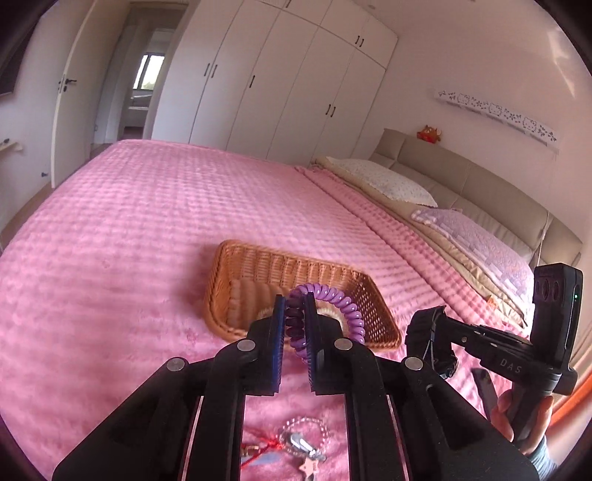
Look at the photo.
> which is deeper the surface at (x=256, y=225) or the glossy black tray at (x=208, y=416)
I'd need a view that shows the glossy black tray, and this one doesn't.
